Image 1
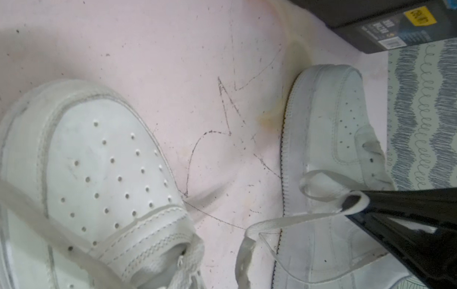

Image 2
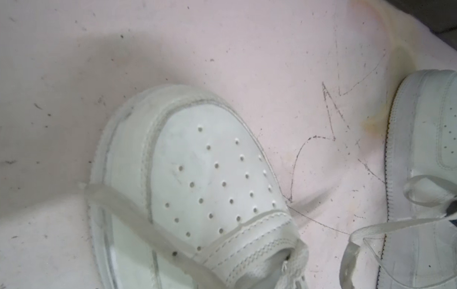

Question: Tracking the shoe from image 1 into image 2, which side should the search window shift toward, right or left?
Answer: right

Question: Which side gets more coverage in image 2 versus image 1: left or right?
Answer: left

